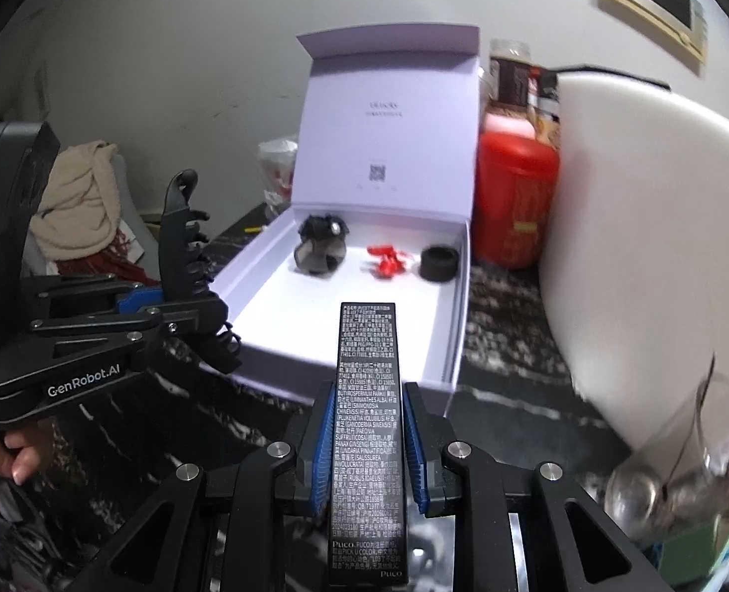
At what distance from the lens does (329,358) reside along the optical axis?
0.26 metres

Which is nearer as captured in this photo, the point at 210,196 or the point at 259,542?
the point at 259,542

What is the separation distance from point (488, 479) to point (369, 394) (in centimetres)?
5.6

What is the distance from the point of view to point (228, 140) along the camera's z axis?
2.054 ft

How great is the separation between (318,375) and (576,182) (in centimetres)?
27.6

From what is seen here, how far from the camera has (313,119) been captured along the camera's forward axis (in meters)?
0.35

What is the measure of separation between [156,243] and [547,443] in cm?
105.8

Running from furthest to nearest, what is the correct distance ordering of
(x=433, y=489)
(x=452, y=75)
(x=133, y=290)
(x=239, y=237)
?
(x=239, y=237)
(x=452, y=75)
(x=133, y=290)
(x=433, y=489)

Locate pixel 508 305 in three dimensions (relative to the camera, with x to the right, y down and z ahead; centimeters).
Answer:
(15.3, 0.9, 30.2)

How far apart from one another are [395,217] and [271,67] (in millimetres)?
464

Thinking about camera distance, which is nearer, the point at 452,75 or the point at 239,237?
the point at 452,75

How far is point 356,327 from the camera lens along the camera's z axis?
0.13 metres

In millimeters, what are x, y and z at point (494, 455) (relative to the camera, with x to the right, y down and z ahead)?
(93, 113, 183)

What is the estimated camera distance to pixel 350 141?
0.34m

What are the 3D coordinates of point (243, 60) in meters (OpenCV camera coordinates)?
(-0.264, -0.516, 0.484)

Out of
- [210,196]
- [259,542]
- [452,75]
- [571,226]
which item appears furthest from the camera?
[210,196]

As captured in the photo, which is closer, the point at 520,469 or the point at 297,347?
the point at 520,469

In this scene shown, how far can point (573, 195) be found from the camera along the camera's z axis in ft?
0.75

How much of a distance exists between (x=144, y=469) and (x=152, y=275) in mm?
796

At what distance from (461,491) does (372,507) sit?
0.108ft

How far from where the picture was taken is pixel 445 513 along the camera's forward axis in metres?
0.06

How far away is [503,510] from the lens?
2.05 inches

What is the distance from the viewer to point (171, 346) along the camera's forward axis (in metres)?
0.28
